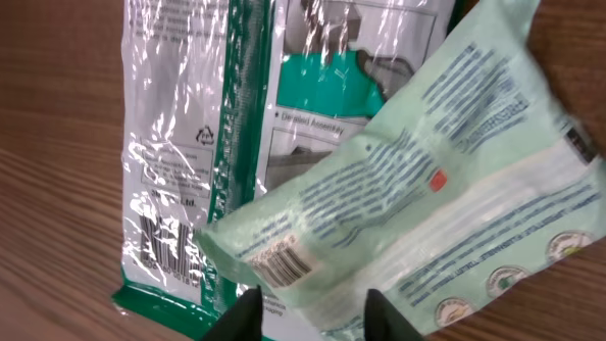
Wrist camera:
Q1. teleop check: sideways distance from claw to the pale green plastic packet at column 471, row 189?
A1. Right by 4.9 centimeters.

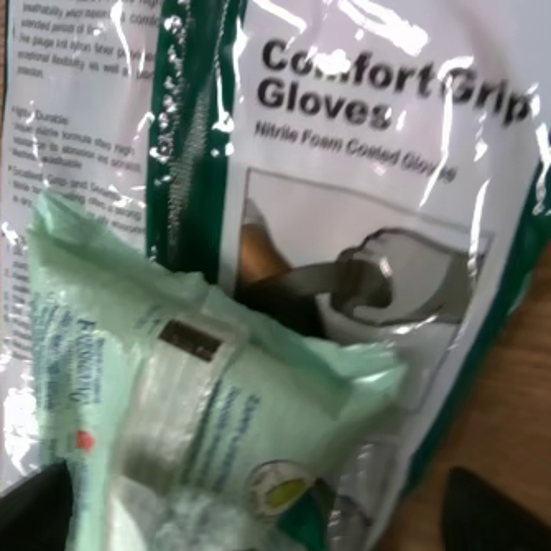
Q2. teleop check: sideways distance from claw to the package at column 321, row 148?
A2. Right by 1.3 centimeters.

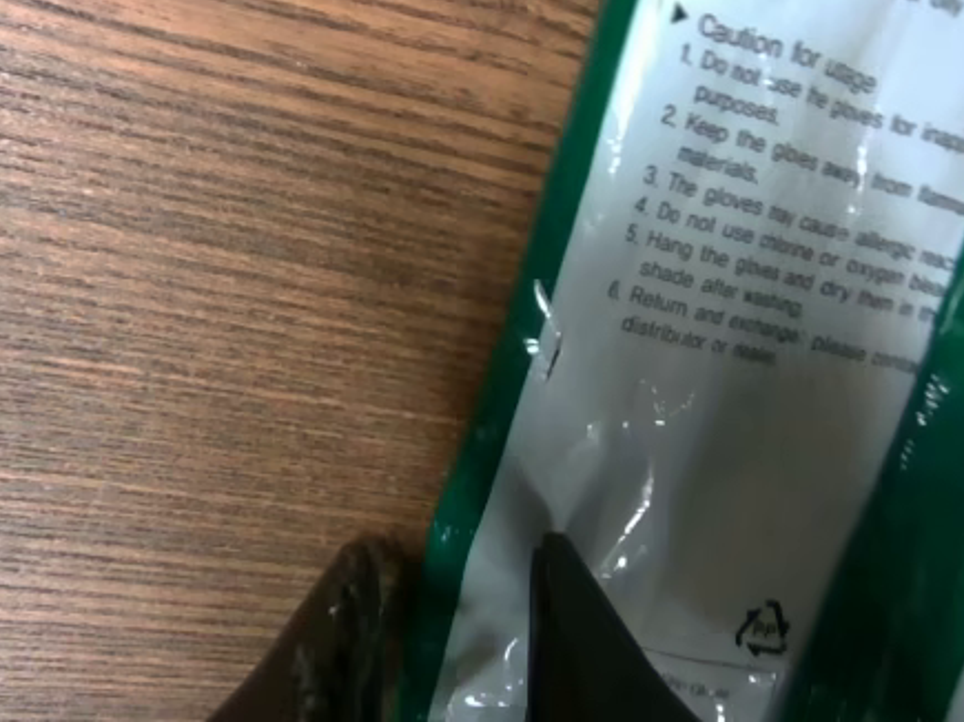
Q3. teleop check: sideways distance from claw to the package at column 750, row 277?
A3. Right by 4.0 centimeters.

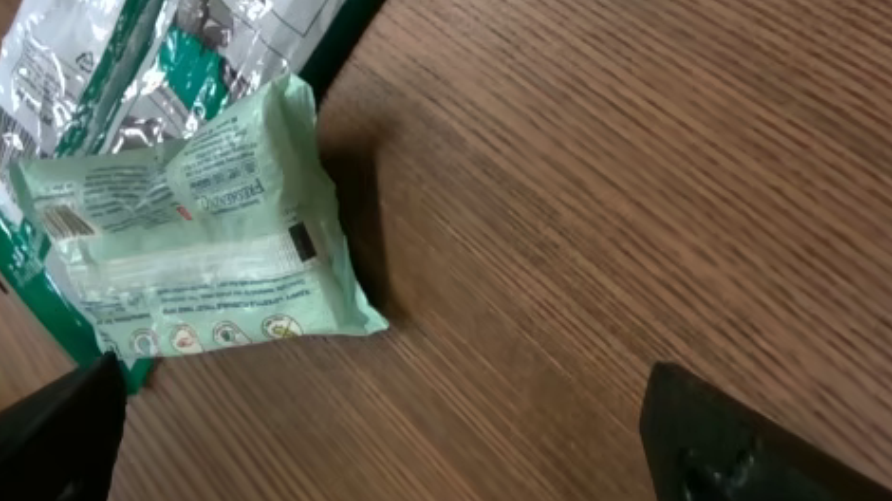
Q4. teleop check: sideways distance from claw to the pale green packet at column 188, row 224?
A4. Left by 5.7 centimeters.

